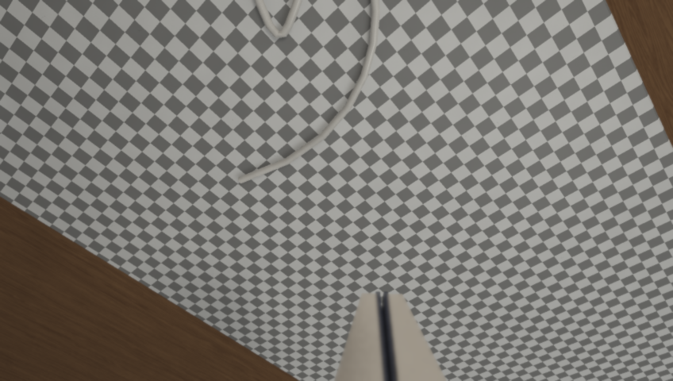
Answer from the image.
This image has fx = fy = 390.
Which direction, left or right, aligns the end effector with the spot at pixel <339, 182>? left
would 0.2 meters of forward travel leave the gripper short of the spot at pixel <220, 60>
True or false? true
Is the separation between the spot at pixel <351, 22> and the tool tip below 0.7 meters? True or false? true
Teleop check — nudging the hand 0.4 meters forward, would it still be short of the spot at pixel <339, 182>? True or false? false
